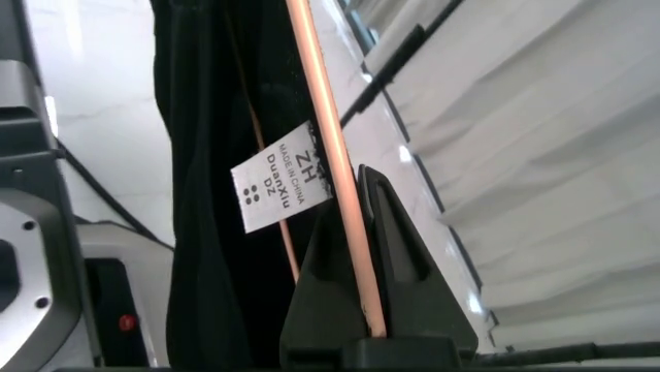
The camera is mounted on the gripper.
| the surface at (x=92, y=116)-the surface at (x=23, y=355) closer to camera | the surface at (x=23, y=355) |
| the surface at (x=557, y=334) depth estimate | 122 centimetres |
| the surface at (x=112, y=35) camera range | 119 centimetres |
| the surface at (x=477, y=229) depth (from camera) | 151 centimetres |
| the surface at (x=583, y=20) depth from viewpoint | 112 centimetres |
